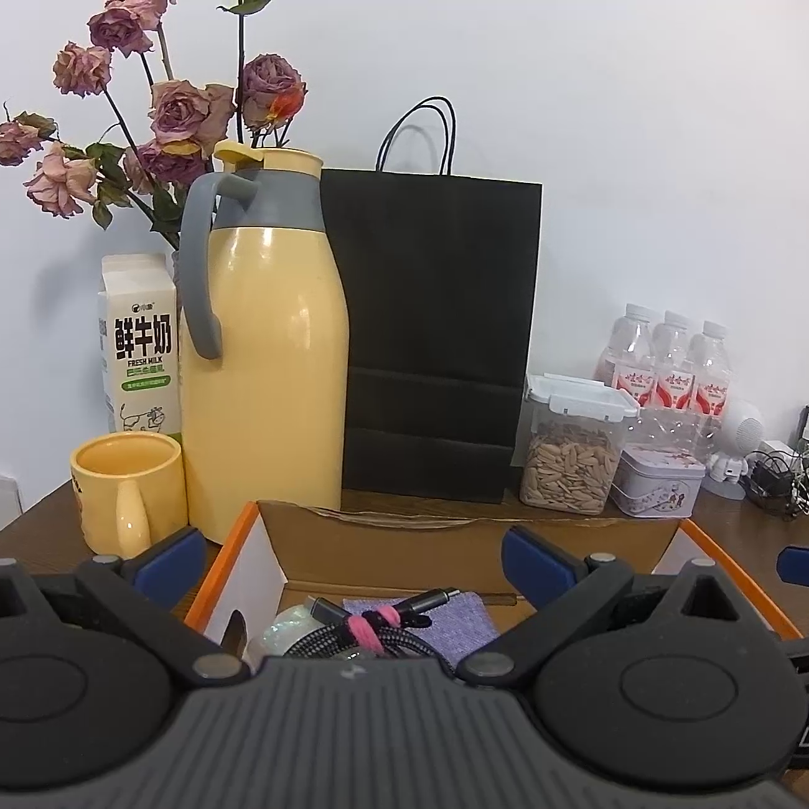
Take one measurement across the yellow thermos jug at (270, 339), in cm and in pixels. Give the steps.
Actual size ≈ 12.9 cm
Opposite edges: (181, 343), (348, 337)
Apparent size = √((348 − 181)² + (343 − 337)²) = 167 px
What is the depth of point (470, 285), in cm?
42.0
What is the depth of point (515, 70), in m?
0.432
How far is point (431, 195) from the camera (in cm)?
40.8
